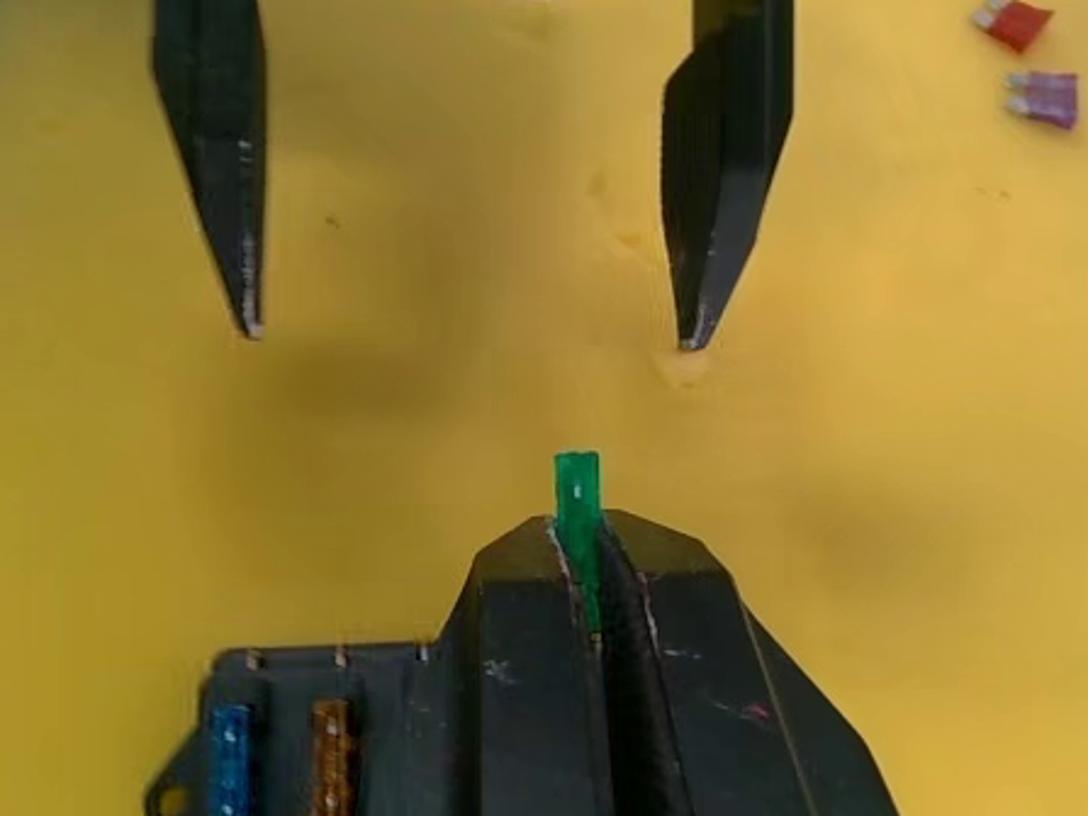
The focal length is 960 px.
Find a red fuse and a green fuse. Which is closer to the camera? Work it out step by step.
Red fuse: pixel (1018, 20), depth ~ 28.6 cm
Green fuse: pixel (578, 507), depth ~ 9.5 cm
Depths: 9.5 < 28.6
Closer to the camera: green fuse
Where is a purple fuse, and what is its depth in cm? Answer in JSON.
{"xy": [1040, 101], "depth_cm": 27.4}
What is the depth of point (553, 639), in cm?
7.0
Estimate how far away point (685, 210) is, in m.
0.17
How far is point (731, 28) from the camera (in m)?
0.15
